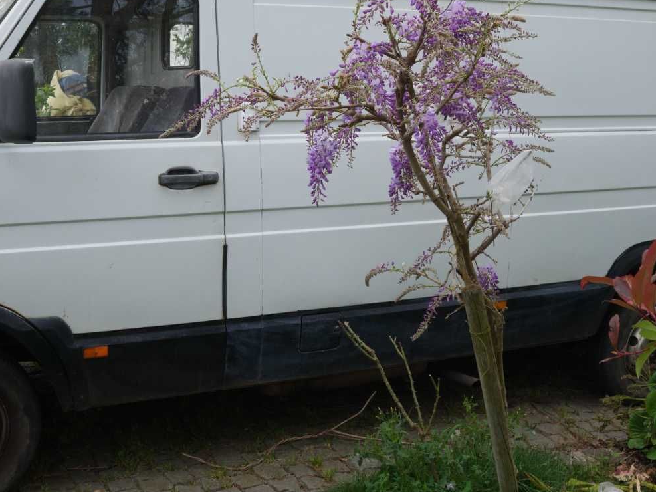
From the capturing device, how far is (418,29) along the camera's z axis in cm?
292

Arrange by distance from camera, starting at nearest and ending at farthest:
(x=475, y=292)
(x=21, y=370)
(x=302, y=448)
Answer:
(x=475, y=292) < (x=21, y=370) < (x=302, y=448)

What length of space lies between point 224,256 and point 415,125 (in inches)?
66.4

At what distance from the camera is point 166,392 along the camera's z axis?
4308mm

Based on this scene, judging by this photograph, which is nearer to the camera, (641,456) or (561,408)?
(641,456)

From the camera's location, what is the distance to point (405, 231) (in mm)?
4728

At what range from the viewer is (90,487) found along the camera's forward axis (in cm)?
440

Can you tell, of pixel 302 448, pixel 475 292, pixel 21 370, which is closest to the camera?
pixel 475 292

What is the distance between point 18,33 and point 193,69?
812mm

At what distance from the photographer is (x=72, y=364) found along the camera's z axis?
409 cm

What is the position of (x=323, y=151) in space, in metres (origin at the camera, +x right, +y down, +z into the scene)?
(-0.02, -0.31, 2.98)

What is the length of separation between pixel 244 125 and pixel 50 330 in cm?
162

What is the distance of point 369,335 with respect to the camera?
4.68 metres

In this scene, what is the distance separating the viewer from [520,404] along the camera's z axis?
5.73 meters

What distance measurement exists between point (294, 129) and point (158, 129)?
2.24 feet

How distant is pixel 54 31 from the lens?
402 cm

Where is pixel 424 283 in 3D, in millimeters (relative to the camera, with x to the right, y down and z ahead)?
(511, 198, 4901)

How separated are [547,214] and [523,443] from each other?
1259 mm

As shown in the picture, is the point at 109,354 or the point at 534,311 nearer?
the point at 109,354

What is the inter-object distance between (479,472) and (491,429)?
415 millimetres

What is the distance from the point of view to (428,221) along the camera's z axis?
190 inches

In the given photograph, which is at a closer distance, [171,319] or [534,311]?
[171,319]

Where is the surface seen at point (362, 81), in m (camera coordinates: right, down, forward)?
(0.11, -0.52, 2.88)
